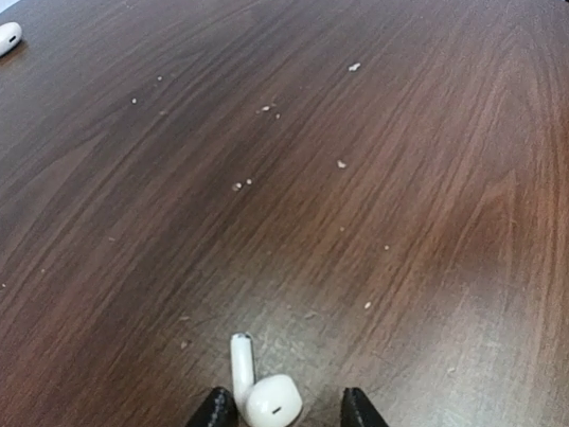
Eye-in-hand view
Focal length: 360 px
Input: distance camera pixel x=531, y=423
Output: I'd say 8.5 centimeters.
Input: how far away is pixel x=401, y=45 from the camera in this shot
Output: 20.5 centimeters.
Input: Roughly how far is pixel x=7, y=86 from pixel x=401, y=45 in the actual scene?
Output: That's roughly 29.2 centimeters.
